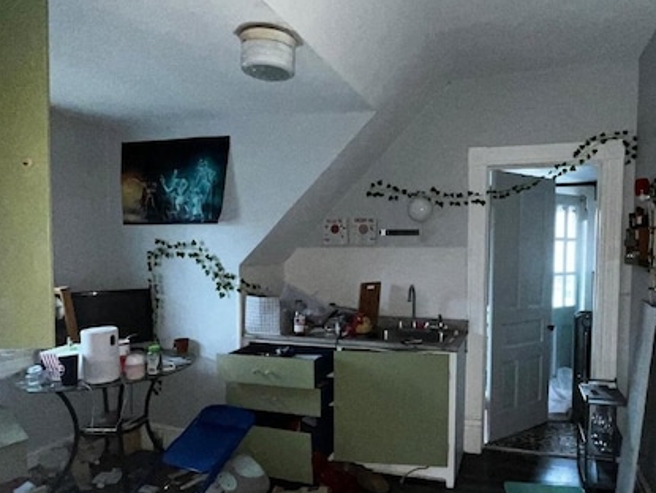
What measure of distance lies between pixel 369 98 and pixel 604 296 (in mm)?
1864

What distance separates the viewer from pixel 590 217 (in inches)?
157

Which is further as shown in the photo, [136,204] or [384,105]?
[136,204]

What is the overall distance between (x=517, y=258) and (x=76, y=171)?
2.93 meters

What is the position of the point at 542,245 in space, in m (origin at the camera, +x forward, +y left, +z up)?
(3.04, -1.65, 0.01)

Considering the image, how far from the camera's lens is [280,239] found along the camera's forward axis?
2909mm

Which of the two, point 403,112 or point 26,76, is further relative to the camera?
point 403,112

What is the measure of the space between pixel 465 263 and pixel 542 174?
1226mm

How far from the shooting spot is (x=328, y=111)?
2469mm

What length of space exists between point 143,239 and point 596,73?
305cm

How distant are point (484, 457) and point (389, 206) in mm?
1800

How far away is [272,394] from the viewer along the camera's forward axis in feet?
7.93

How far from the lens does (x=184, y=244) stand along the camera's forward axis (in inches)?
115

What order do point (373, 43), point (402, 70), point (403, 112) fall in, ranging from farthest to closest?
point (403, 112) → point (402, 70) → point (373, 43)

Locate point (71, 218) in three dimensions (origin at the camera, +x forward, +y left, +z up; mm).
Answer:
(2934, 1531, 153)

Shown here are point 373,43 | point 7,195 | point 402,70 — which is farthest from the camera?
point 402,70

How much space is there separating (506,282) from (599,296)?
60 cm

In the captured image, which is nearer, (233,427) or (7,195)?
(7,195)

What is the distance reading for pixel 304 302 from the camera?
124 inches

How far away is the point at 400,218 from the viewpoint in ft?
9.61

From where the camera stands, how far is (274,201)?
8.71ft

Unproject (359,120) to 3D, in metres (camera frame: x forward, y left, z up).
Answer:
(2.41, -0.20, 0.69)

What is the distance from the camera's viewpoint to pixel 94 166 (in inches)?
121
